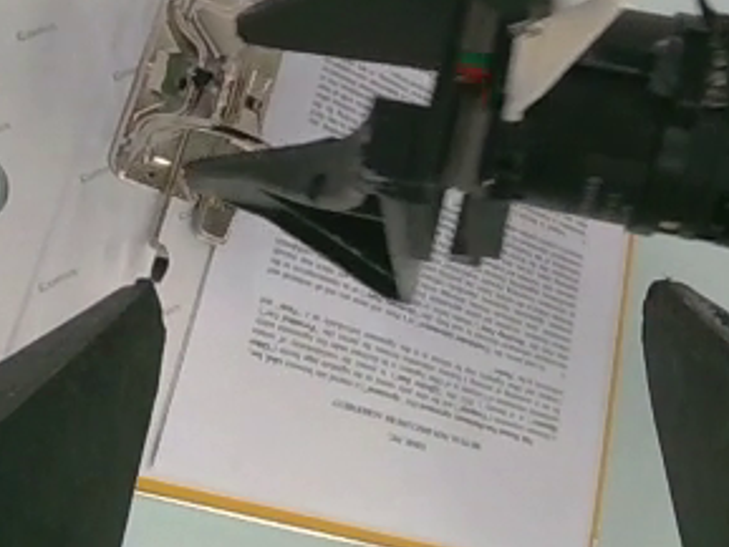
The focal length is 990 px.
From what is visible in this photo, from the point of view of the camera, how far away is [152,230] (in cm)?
38.2

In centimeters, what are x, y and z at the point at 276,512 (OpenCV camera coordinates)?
(-3.5, 9.4, 39.6)

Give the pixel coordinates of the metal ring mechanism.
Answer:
(187,99)

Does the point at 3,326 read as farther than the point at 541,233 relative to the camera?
No

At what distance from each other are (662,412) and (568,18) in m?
0.092

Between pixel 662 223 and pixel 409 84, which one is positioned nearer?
pixel 662 223

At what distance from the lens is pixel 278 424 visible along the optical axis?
40.0 cm

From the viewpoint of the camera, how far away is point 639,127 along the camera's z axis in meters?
0.237

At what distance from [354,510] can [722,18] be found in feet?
0.835

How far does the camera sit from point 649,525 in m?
0.493

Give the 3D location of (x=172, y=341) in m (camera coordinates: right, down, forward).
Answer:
(-0.074, 0.025, 0.382)

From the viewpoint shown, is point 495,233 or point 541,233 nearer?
point 495,233

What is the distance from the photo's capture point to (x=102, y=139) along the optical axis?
376 mm

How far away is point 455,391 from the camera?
17.49 inches

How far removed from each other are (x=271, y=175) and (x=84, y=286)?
0.385 ft

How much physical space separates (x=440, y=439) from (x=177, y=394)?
12.2 cm

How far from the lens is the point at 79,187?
0.370 metres

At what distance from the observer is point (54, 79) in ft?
1.210
